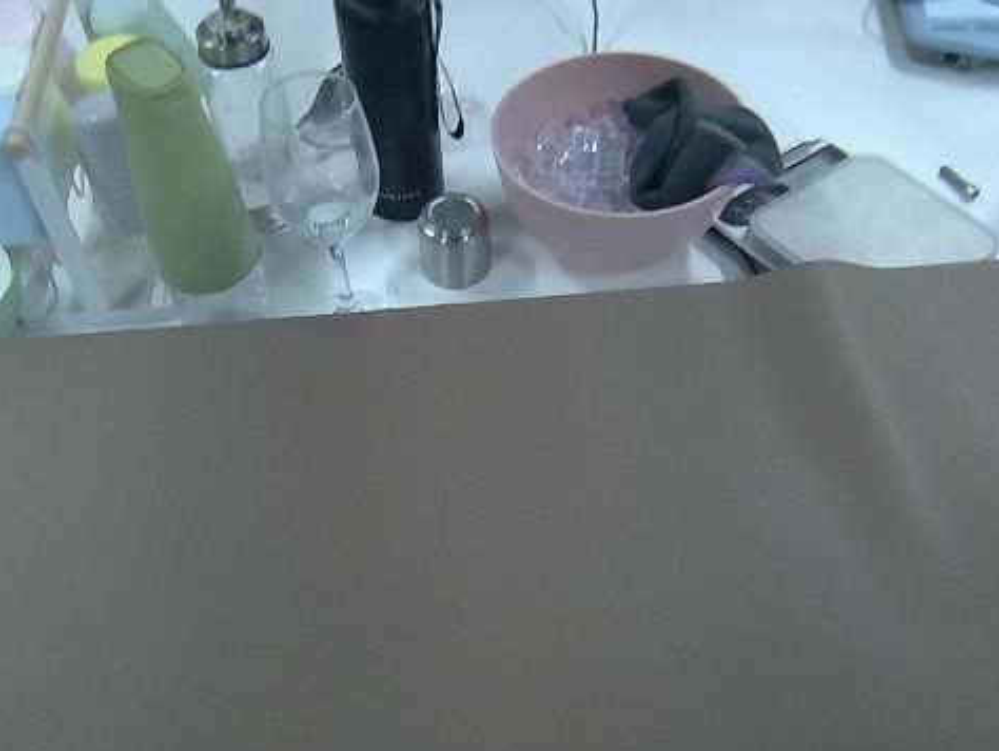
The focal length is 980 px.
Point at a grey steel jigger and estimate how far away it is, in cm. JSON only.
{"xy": [456, 226], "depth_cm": 75.0}
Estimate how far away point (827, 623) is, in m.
0.502
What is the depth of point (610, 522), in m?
0.541
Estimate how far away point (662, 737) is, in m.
0.472
